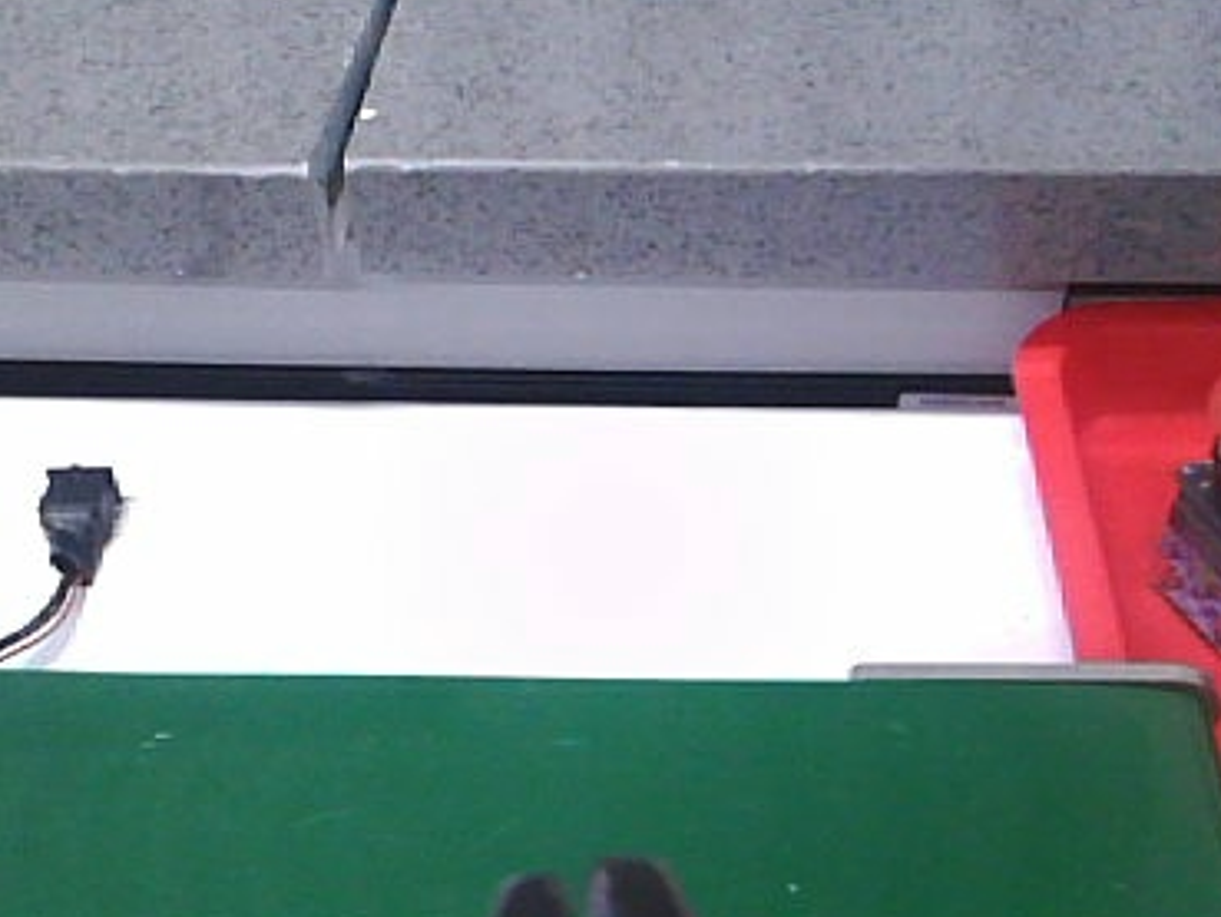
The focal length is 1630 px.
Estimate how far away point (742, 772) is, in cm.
34.3
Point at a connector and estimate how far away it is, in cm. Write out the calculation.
Pixel: (84, 501)
Endpoints: (81, 468), (81, 584)
Size in pixels = 584 - 468 = 116 px
Physical size ≈ 3.7 cm
Depth = focal length * physical size / size in pixels = 1630 * 3.7 / 116 = 52.0 cm
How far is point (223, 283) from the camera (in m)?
0.502
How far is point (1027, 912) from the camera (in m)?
0.318
